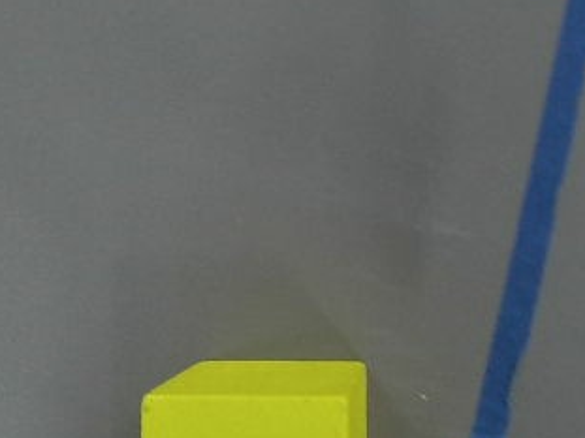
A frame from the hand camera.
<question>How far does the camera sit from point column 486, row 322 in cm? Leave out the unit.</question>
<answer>24.8</answer>
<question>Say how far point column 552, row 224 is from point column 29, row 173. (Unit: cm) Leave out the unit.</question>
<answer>15.6</answer>
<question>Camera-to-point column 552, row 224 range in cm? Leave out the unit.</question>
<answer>24.5</answer>
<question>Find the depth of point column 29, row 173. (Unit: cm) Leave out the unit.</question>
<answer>27.2</answer>
